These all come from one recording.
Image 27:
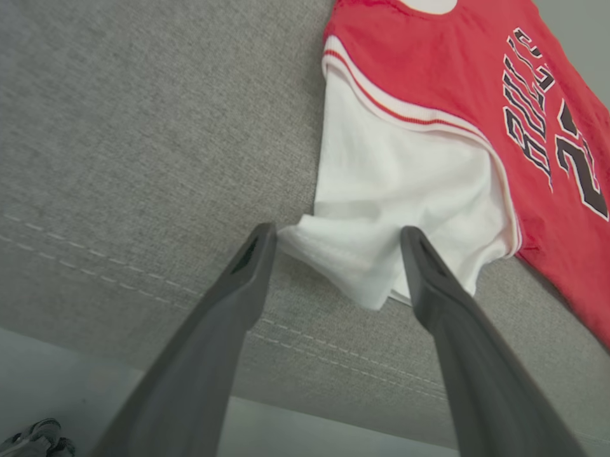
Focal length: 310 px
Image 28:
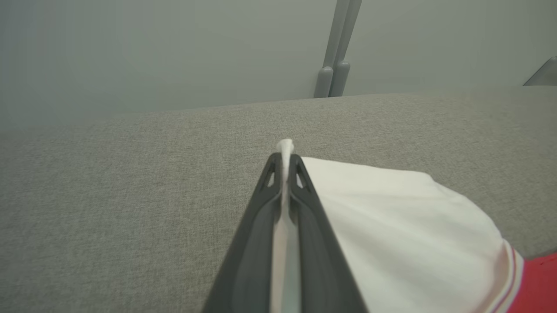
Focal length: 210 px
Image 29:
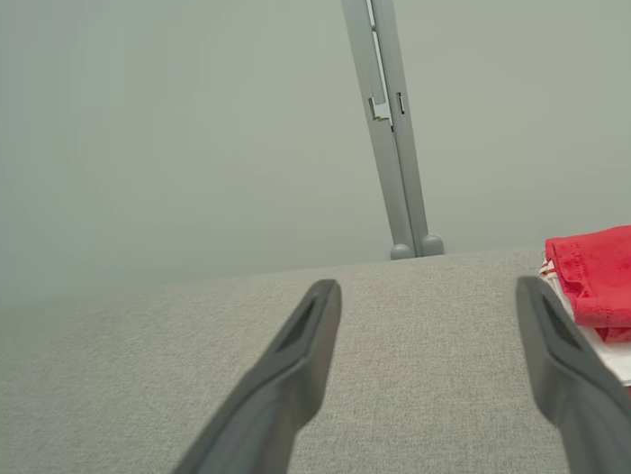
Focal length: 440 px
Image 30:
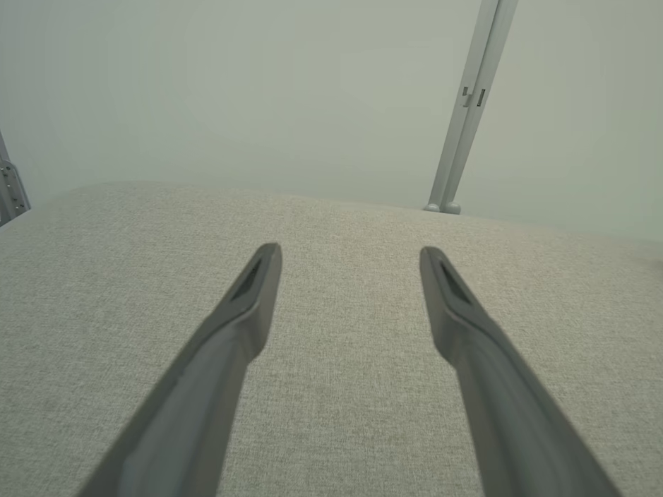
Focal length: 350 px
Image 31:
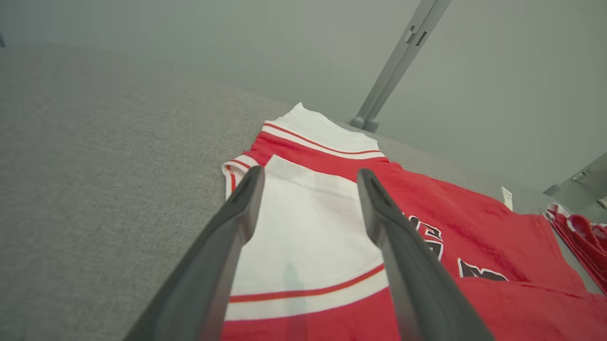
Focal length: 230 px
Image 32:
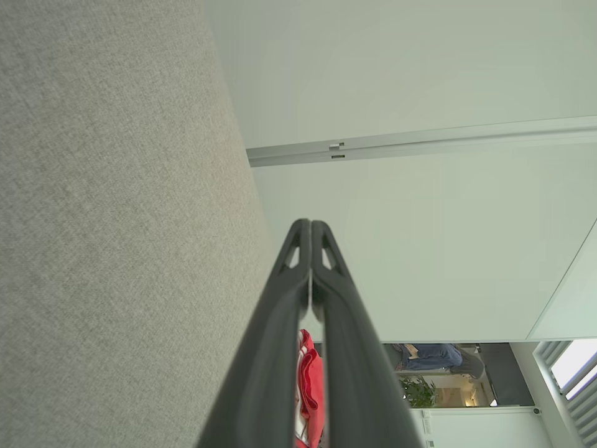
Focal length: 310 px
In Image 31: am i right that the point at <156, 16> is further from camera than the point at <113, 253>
yes
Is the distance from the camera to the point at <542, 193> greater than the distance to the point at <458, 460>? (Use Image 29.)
yes
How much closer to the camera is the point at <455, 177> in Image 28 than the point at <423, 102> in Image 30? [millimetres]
493
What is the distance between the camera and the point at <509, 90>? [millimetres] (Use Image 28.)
293
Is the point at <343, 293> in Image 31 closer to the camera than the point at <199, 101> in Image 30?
yes
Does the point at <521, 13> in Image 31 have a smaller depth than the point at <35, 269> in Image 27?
no
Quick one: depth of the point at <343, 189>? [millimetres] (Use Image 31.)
196
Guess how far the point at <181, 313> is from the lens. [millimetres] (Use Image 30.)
260
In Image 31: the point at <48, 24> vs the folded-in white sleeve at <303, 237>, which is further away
point at <48, 24>
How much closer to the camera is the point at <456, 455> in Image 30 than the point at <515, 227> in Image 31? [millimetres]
92
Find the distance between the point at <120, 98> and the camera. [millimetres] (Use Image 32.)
171
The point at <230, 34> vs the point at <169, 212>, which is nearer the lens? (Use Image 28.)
point at <169, 212>
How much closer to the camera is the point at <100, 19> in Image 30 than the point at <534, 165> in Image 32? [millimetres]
147
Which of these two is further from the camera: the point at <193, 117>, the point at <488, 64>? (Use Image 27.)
point at <488, 64>
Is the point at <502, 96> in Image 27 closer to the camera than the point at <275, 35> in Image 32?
yes
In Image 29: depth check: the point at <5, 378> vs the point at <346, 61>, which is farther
point at <346, 61>
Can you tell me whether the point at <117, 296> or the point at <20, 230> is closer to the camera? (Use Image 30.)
point at <117, 296>
